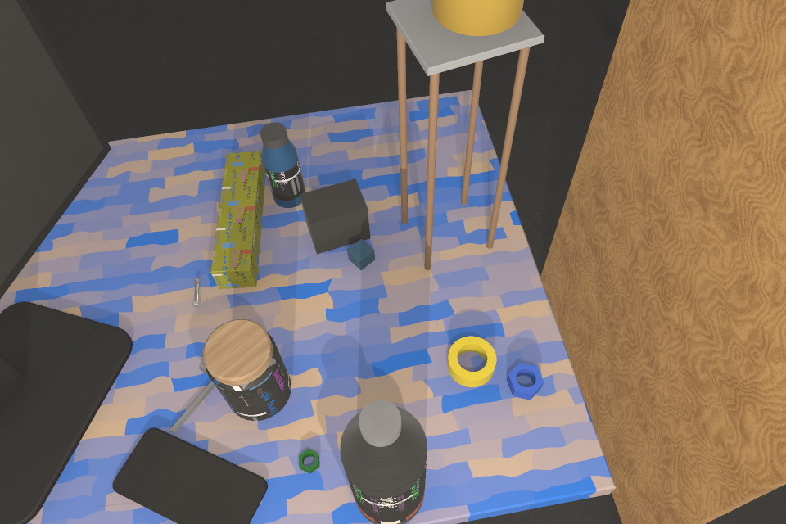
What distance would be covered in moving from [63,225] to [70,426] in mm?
282

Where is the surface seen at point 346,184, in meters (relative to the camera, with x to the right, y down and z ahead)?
(-0.055, -0.092, 0.744)

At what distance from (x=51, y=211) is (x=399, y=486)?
45.1 centimetres

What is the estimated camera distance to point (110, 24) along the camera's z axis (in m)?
2.07

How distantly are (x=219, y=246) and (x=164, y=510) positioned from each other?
287 millimetres

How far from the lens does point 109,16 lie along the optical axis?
2.09 metres

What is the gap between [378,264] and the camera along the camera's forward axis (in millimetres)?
755

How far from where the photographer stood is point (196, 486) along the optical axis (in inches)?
24.01

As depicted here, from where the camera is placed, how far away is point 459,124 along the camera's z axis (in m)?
0.88

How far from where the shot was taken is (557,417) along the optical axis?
0.65 meters

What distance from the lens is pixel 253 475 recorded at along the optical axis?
0.61 m

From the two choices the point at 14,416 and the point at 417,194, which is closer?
the point at 14,416

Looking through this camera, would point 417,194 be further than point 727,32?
Yes

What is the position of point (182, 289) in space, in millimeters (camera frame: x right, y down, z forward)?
(-250, 33, 743)

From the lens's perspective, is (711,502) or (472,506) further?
(711,502)

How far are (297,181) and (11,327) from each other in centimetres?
36.6

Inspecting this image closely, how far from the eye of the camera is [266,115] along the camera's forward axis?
1815 millimetres
